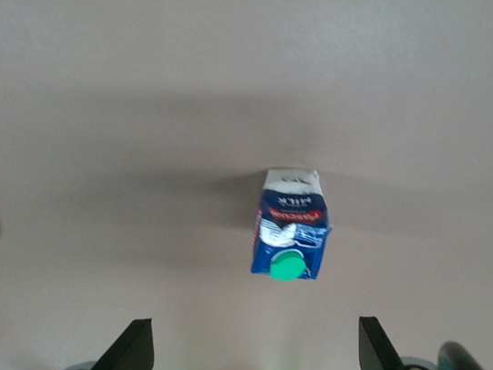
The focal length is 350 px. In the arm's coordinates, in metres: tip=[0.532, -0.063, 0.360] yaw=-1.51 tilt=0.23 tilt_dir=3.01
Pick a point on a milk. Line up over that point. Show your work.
Milk: pixel (292, 222)
Where the gripper would land: (279, 154)
Gap right in the picture ≈ 0.018 m
Gap up in the picture ≈ -0.023 m
Picture right, in the arm's axes = (cos(yaw), sin(yaw)) = (cos(-1.51), sin(-1.51)) = (0.061, -0.998)
Picture up, in the arm's axes = (-sin(yaw), cos(yaw)) = (0.998, 0.061)
Move = gap right * picture right + gap up * picture up = 0.018 * (0.061, -0.998) + (-0.023) * (0.998, 0.061) = (-0.022, -0.019) m
New position = tip + move = (0.532, -0.063) + (-0.022, -0.019) = (0.510, -0.082) m
Distance to move = sqrt((-0.022)^2 + (-0.019)^2) = 0.029 m
Lined up already (within 0.02 m)? 0.029 >= 0.02, so no
